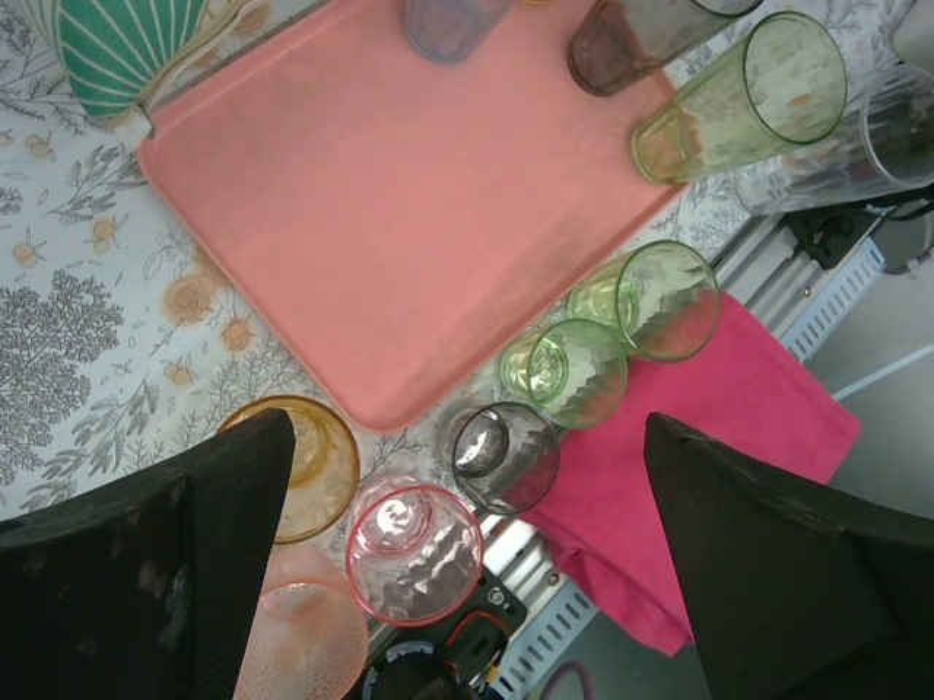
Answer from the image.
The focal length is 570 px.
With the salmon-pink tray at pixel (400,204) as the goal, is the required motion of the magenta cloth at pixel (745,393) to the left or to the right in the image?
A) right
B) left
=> B)
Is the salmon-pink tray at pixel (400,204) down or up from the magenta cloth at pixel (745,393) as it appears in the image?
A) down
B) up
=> B)
